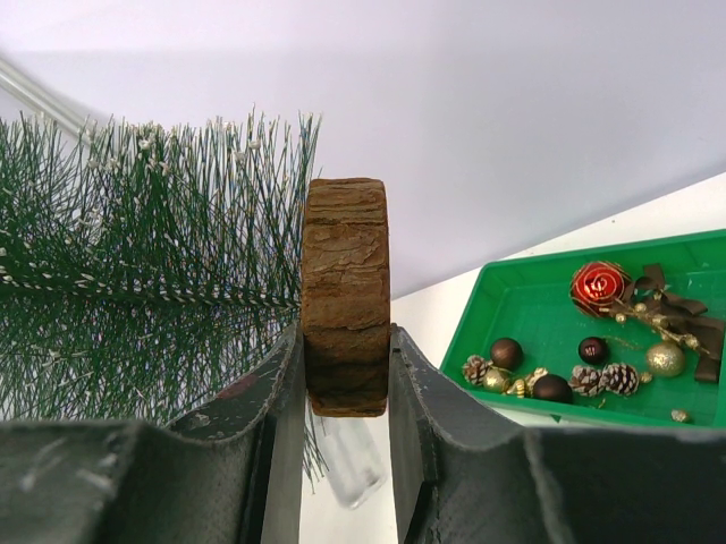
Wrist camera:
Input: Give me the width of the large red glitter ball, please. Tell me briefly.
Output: To grasp the large red glitter ball, the gripper must open about 2.3 in.
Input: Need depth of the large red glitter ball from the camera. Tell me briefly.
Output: The depth of the large red glitter ball is 22.4 in.
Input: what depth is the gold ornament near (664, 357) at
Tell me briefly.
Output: Along the camera's viewing axis, the gold ornament near (664, 357) is 19.2 in out.
